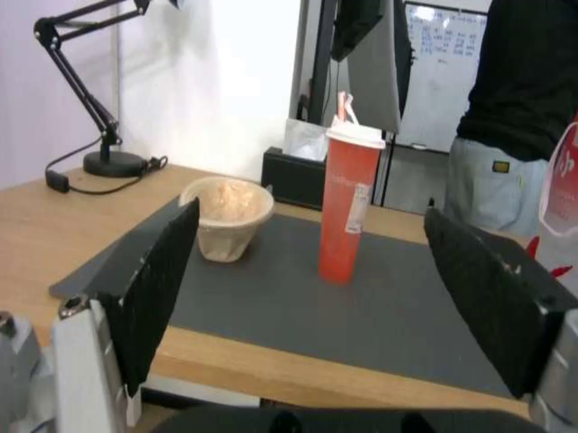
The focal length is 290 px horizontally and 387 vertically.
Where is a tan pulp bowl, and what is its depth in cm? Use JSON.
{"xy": [235, 206], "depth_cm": 56.5}
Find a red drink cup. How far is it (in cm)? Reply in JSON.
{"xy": [356, 145], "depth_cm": 40.6}
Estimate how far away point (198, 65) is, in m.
0.873
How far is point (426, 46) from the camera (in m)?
2.585
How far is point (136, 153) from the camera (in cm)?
93.8
